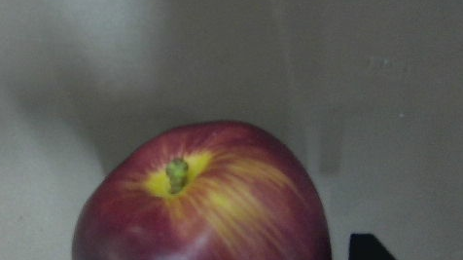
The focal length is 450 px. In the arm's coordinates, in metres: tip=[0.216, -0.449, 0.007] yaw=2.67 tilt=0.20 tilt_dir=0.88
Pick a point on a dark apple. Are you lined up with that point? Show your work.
Dark apple: at (206, 225)
Going straight down, the gripper lands at: (207, 218)
Gap right in the image ≈ -0.002 m
Gap up in the image ≈ 0.030 m
Image right, in the arm's axes = (cos(yaw), sin(yaw)) = (cos(2.67), sin(2.67)) = (-0.891, 0.454)
Image up, in the arm's axes = (-sin(yaw), cos(yaw)) = (-0.454, -0.891)
Move = gap right × image right + gap up × image up = -0.002 × (-0.891, 0.454) + 0.030 × (-0.454, -0.891) = (-0.012, -0.028) m
Target = tip + move = (0.216, -0.449) + (-0.012, -0.028) = (0.204, -0.477) m
Distance to move = √((-0.012)² + (-0.028)²) = 0.030 m
Lined up (within 0.02 m)? 0.030 ≥ 0.02, so no
